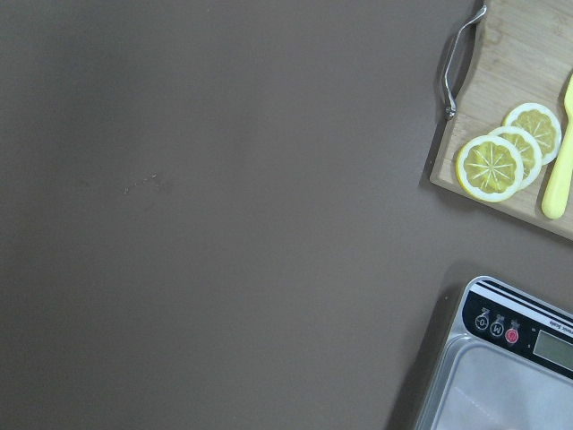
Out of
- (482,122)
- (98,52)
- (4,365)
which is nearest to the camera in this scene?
(4,365)

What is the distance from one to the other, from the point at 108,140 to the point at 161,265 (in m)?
0.111

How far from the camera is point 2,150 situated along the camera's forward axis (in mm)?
326

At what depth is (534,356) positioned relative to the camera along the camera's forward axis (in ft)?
1.148

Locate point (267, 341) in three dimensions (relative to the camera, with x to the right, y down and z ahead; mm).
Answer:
(-16, 102, 341)

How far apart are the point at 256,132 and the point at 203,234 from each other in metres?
0.098

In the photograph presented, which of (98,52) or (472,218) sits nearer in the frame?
(98,52)

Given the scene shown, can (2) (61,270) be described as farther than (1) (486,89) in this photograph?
No

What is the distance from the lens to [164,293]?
1.093ft

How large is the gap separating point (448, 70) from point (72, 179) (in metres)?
0.342

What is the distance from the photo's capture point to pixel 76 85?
0.339 metres

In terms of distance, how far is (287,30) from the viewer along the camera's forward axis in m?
0.369

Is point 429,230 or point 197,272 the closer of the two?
point 197,272

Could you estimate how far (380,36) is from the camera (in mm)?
381

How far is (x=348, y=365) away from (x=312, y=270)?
0.279ft

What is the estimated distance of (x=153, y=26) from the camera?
35.3cm

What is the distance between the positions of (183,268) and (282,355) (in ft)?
0.353

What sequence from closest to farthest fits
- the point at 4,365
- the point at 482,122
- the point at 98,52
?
1. the point at 4,365
2. the point at 98,52
3. the point at 482,122

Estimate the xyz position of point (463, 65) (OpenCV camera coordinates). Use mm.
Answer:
(164, -141, 387)

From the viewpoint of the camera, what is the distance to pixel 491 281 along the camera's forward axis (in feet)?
1.154

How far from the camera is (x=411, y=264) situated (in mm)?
365

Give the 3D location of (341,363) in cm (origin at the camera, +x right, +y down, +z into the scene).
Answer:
(4.6, 12.2, 34.7)

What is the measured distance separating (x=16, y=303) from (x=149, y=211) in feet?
0.393
